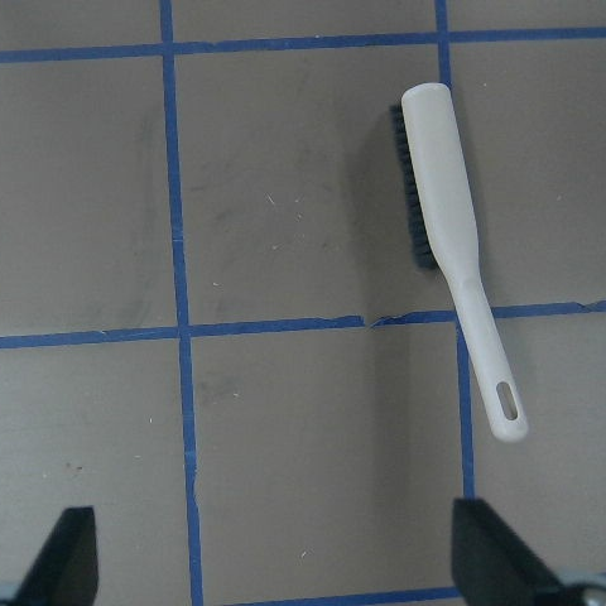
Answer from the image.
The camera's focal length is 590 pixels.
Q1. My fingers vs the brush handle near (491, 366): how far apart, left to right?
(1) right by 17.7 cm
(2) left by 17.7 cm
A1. 1

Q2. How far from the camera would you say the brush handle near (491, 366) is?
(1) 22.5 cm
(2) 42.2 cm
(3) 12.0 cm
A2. 2

